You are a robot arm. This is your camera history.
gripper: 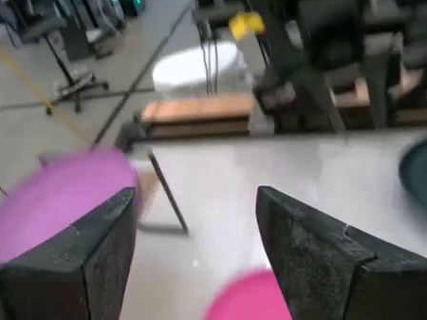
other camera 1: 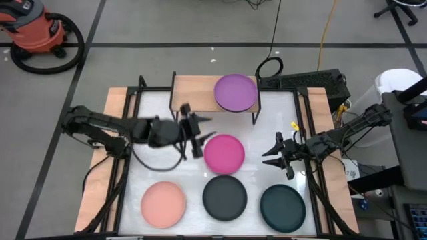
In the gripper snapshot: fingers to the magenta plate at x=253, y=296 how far about 34.7 cm
